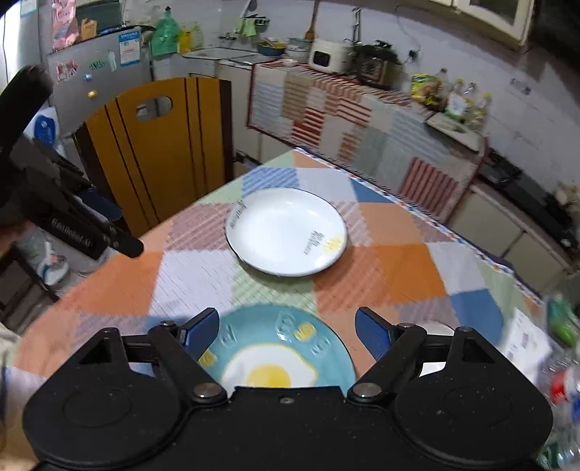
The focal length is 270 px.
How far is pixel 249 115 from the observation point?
1618 millimetres

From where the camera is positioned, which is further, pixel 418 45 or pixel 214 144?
pixel 418 45

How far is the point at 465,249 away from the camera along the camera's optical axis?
1.633 feet

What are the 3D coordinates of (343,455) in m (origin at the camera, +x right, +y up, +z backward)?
(0.011, -0.038, -0.039)

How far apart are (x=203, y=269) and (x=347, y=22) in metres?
1.725

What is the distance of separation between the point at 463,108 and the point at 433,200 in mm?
572

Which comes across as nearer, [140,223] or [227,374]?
[227,374]

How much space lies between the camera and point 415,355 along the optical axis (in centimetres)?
7.4

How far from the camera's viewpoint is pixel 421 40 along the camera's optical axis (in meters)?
1.017

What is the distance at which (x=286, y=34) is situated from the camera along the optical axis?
4.834 ft

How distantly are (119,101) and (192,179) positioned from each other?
29.6 cm

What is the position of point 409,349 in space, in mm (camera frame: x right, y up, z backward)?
(39, -31, -75)

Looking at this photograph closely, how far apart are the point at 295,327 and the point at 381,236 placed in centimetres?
26.7

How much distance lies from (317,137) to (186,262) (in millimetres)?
1238

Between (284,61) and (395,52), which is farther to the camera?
(284,61)

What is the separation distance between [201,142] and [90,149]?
28.9cm

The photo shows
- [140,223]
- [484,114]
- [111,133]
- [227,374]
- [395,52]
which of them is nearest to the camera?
[227,374]

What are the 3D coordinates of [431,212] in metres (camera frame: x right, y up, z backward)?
(0.740, 0.198, -1.224)

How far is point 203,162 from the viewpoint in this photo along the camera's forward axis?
2.198 feet

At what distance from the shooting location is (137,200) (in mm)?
578

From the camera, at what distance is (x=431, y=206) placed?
120.9 centimetres

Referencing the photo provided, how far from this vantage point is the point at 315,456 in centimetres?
3.9

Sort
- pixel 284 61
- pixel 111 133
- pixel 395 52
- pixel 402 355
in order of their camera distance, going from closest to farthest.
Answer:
1. pixel 402 355
2. pixel 111 133
3. pixel 395 52
4. pixel 284 61
